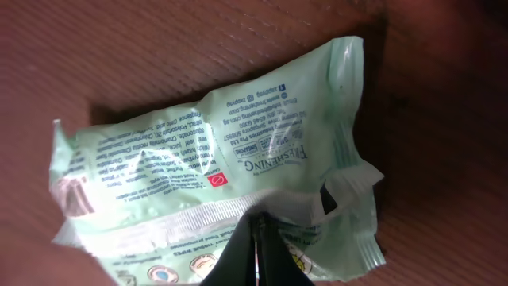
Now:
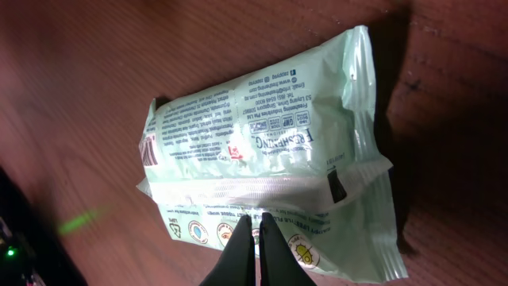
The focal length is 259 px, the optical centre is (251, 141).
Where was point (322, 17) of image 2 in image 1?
[306, 27]
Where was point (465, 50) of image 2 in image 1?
[431, 64]
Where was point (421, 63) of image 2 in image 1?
[397, 74]
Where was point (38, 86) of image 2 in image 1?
out of view
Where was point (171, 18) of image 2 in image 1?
[116, 16]
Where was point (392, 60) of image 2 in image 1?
[372, 71]
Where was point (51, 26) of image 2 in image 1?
out of view
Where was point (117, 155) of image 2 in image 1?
[28, 188]
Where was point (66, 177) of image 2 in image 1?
out of view
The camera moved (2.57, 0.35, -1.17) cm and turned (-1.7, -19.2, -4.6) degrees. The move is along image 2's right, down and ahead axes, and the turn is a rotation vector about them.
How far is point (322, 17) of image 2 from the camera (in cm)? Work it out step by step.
Match in image 1: (306, 27)
Lens distortion: small
With the camera's turn undone = (306, 27) rotated by (1.7, 19.2, 4.6) degrees = (421, 9)
Shift in x = 421 - 322 = 99 px
Pixels from centre = 421 - 251 = 170 px
Depth = (focal length · move right - pixels from centre · move ahead) / shift = (259 · 2.57 - 170 · (-1.17)) / 99 = (665.63 - (-198.9)) / 99 = 864.53 / 99 = 8.7 cm
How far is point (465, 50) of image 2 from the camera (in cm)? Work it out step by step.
Match in image 1: (431, 64)
Lens distortion: small
With the camera's turn undone = (431, 64) rotated by (1.7, 19.2, 4.6) degrees = (621, 48)
Shift in x = 621 - 465 = 156 px
Pixels from centre = 621 - 251 = 370 px
Depth = (focal length · move right - pixels from centre · move ahead) / shift = (259 · 2.57 - 370 · (-1.17)) / 156 = (665.63 - (-432.9)) / 156 = 1098.53 / 156 = 7.0 cm
